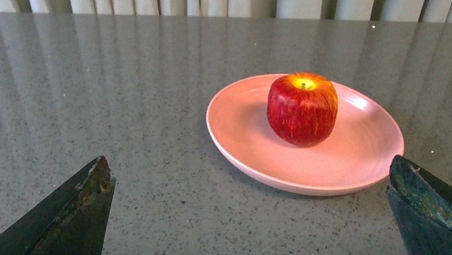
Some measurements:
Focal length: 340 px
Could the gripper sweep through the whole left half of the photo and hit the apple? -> no
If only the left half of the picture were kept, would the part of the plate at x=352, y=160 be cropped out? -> yes
